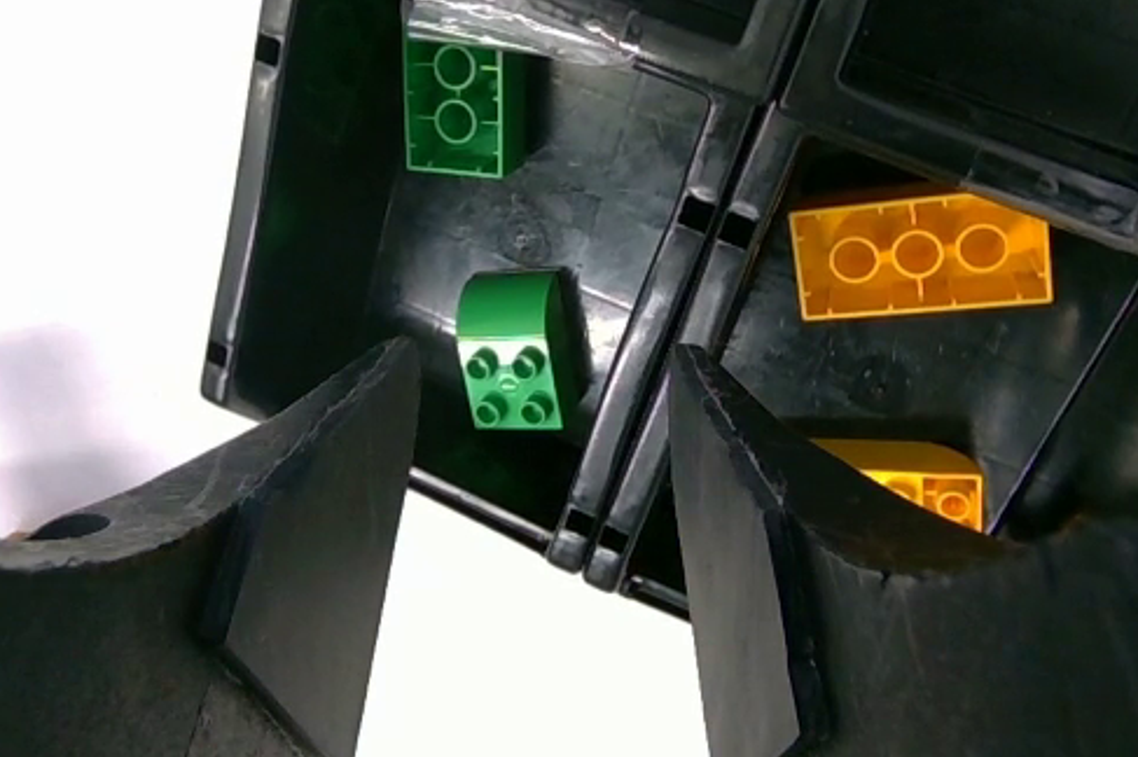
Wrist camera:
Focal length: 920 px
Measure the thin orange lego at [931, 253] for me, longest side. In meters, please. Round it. about 0.06 meters
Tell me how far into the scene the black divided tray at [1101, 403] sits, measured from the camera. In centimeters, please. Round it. about 25 centimeters
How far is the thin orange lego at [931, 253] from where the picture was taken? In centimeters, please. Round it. about 24 centimeters
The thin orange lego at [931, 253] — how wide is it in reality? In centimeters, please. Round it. about 3 centimeters
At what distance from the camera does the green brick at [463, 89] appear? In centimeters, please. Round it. about 27 centimeters
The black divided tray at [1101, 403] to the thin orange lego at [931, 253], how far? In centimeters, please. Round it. about 7 centimeters
